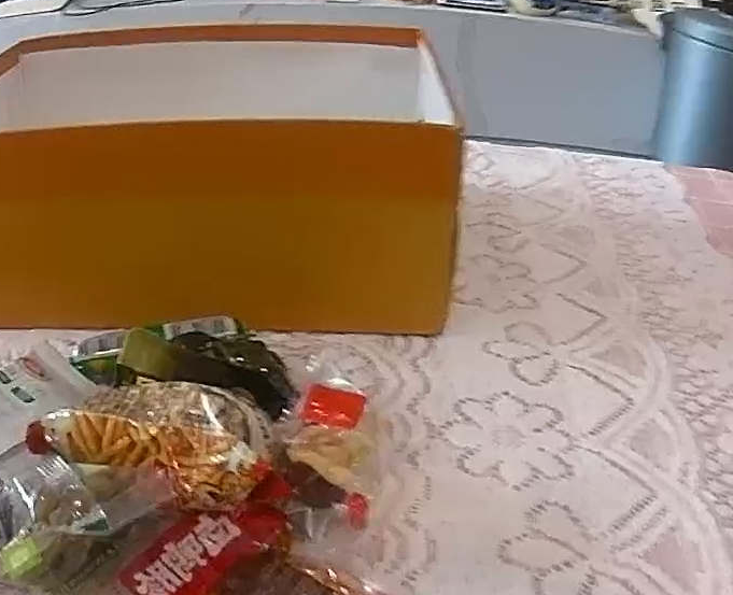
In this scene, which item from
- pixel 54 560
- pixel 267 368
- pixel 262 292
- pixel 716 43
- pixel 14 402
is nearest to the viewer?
pixel 54 560

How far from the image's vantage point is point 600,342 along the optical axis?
1.423 feet

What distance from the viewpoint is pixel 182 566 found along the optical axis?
279 mm

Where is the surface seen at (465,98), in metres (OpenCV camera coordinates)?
(0.222, -0.450, 1.771)

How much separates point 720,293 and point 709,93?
1.21 meters

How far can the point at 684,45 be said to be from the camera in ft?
5.02

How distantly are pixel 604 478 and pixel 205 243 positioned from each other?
0.702 ft

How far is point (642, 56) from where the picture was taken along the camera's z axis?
1.67 meters

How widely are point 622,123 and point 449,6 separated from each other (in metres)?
0.46

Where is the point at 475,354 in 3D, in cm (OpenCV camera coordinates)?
(5.6, 2.9, 41.6)

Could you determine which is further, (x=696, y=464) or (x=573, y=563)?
(x=696, y=464)

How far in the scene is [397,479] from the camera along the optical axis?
337 millimetres

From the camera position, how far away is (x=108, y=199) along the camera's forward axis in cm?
36.9

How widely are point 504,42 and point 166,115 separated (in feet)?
4.24

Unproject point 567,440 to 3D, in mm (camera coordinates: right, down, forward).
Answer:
(94, 64, 364)

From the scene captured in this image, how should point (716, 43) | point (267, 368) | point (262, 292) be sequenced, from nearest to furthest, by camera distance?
1. point (267, 368)
2. point (262, 292)
3. point (716, 43)

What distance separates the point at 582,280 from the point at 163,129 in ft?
0.89

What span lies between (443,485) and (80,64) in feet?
1.29

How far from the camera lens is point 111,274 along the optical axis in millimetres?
391

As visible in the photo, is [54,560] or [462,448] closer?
[54,560]

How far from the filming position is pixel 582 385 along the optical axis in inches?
15.78

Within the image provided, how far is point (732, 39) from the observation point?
4.758 ft

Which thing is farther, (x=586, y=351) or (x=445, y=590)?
(x=586, y=351)
